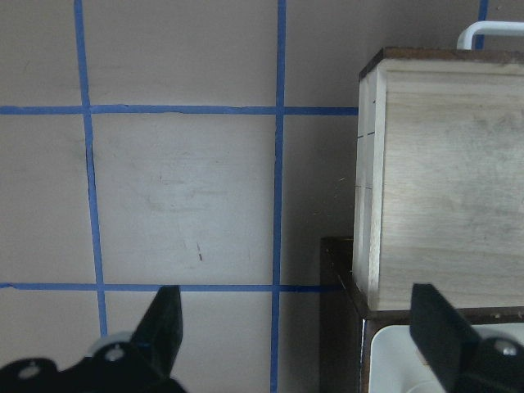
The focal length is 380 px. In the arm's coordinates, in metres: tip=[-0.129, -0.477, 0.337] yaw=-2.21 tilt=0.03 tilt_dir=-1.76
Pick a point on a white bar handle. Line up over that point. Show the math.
White bar handle: pixel (492, 28)
Spot straight below the gripper: (276, 174)
Offset right in the image: about 0.189 m
Offset up in the image: about 0.144 m
Image right, in the arm's axes = (cos(yaw), sin(yaw)) = (cos(-2.21), sin(-2.21)) = (-0.597, -0.803)
Image up, in the arm's axes = (-sin(yaw), cos(yaw)) = (0.803, -0.597)
Move = offset right * image right + offset up * image up = 0.189 * (-0.597, -0.803) + 0.144 * (0.803, -0.597) = (0.003, -0.238) m
New position = tip + move = (-0.129, -0.477) + (0.003, -0.238) = (-0.126, -0.715) m
Length of the move = sqrt(0.003^2 + (-0.238)^2) = 0.238 m
Lined up to begin with (within 0.02 m)? 0.238 >= 0.02, so no
